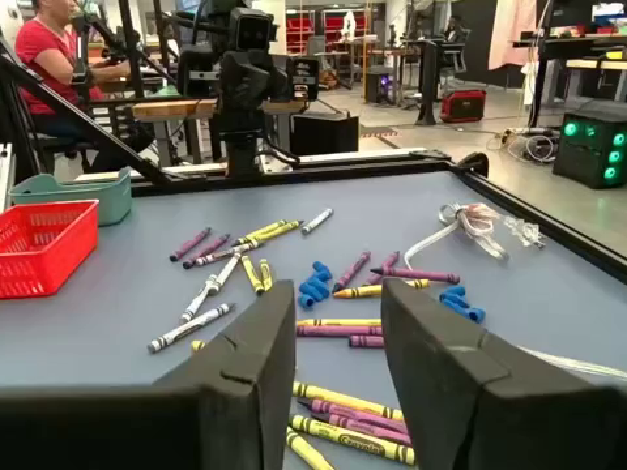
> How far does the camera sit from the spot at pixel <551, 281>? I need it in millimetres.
Around 430 millimetres
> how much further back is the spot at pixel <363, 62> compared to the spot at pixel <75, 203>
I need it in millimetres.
Around 4104 millimetres
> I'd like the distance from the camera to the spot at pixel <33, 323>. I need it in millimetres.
Around 386 millimetres
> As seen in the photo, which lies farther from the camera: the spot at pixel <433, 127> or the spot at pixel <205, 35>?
The spot at pixel <433, 127>
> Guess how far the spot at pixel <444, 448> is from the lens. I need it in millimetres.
Around 73 millimetres
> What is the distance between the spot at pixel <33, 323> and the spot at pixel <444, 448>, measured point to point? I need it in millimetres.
Around 426 millimetres
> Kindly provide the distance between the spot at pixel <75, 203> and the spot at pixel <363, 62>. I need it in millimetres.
Around 4574 millimetres
